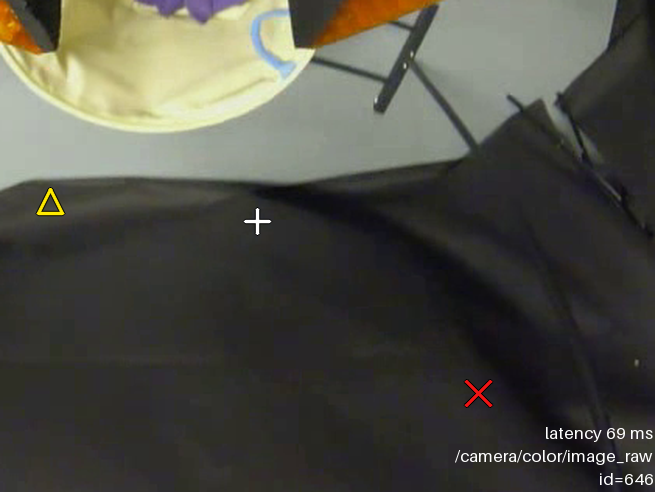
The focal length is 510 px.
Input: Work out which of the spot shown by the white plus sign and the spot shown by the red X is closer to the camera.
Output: spot shown by the red X
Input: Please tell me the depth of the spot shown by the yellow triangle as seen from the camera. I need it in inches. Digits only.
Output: 46.2
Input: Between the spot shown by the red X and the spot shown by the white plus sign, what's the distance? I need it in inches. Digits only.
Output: 25.8
